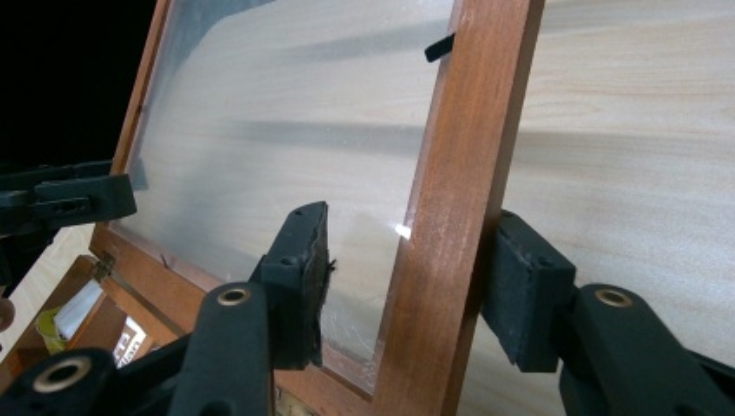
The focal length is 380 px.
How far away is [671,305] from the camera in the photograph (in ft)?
0.379

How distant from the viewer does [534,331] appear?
0.071 meters

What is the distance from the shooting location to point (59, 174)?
0.239 meters

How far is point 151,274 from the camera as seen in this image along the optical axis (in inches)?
7.35

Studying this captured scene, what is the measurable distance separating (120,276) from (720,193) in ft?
0.867

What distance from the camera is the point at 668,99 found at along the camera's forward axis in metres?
0.148

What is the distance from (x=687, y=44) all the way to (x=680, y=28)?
10 millimetres

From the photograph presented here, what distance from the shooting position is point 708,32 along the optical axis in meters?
0.153

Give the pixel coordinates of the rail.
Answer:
(451, 215)

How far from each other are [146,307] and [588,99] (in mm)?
220

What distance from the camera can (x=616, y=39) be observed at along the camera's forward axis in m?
0.174

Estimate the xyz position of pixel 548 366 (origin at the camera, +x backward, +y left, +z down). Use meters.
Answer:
(-0.074, -0.036, 0.031)

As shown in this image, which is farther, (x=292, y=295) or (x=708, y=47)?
(x=708, y=47)

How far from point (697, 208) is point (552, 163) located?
0.051 m

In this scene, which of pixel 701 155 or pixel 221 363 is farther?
pixel 701 155

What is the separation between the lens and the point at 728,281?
0.367 ft

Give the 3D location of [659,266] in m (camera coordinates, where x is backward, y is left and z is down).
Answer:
(-0.122, -0.096, 0.019)

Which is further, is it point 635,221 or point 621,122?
point 621,122
